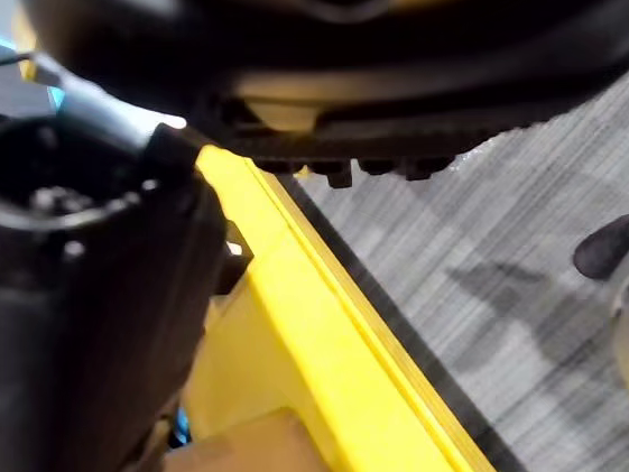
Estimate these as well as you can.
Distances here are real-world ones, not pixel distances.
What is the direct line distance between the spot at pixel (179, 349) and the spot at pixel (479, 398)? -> 71.8 centimeters
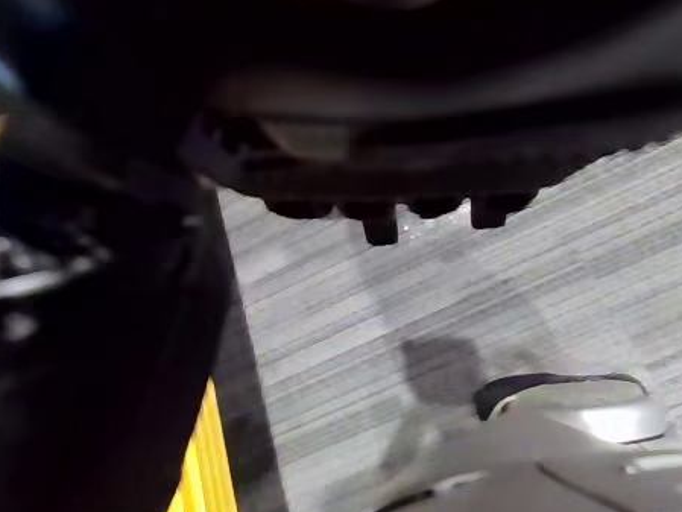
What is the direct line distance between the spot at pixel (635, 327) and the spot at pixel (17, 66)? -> 67.7 centimeters
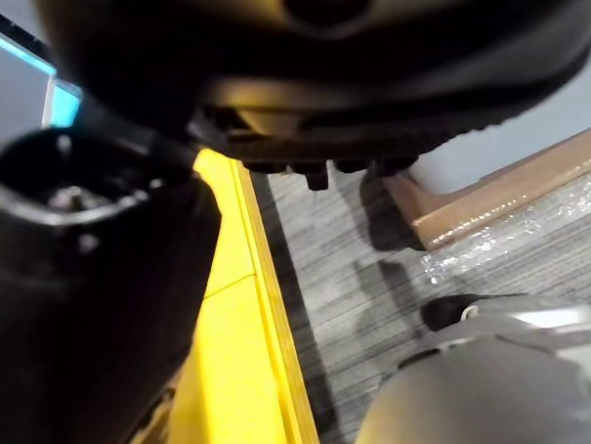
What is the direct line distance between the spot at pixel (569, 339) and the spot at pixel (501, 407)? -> 3.9 centimeters
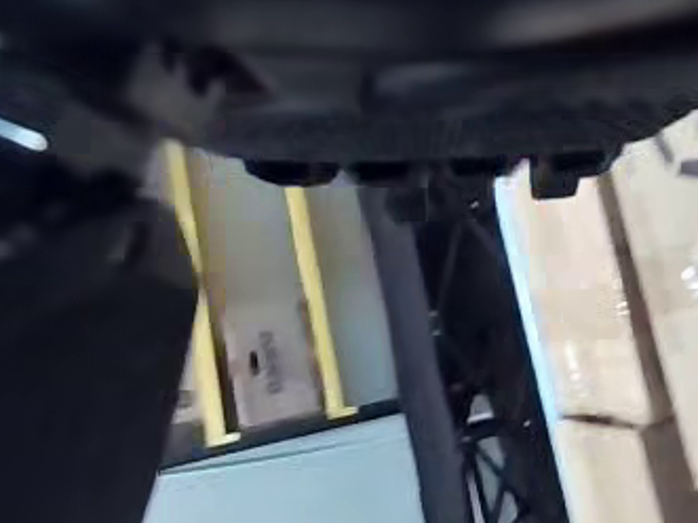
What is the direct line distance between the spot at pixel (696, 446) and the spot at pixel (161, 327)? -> 39.0 centimeters
